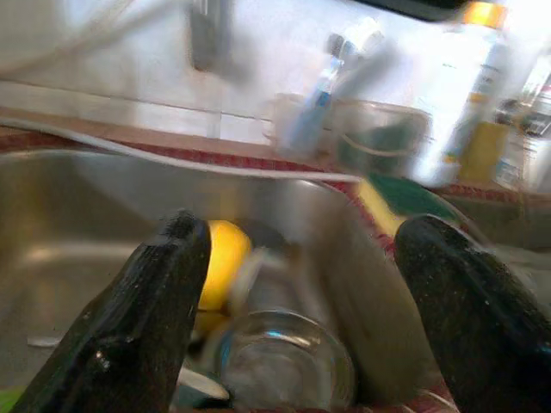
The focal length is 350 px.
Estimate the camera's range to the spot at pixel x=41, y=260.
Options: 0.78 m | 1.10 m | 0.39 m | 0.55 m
0.39 m
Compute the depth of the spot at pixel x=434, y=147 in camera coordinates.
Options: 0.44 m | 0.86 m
0.44 m
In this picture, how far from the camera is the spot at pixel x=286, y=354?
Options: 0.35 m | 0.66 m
0.35 m
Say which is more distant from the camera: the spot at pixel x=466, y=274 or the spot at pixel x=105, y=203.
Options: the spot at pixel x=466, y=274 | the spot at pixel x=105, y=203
the spot at pixel x=105, y=203
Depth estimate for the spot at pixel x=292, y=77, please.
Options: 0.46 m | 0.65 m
0.46 m
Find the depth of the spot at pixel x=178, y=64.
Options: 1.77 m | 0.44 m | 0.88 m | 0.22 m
0.44 m
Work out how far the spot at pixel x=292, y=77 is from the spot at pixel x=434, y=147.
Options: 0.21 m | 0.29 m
0.21 m
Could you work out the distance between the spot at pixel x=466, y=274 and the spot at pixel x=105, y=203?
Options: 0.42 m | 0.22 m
0.42 m
